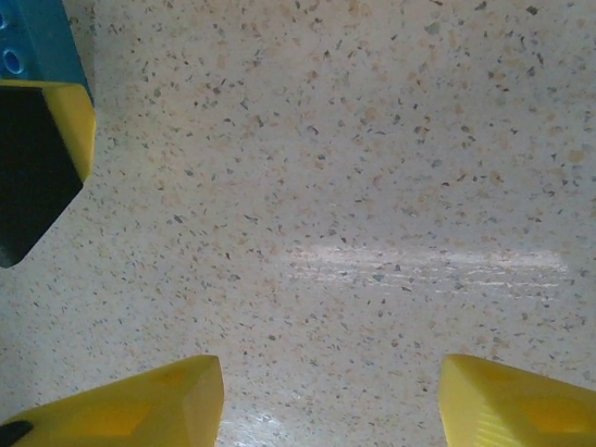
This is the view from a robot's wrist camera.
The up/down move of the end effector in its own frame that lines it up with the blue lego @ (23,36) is 0.063 meters up.
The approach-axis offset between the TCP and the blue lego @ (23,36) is 0.106 meters.
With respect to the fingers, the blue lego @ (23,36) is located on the left.
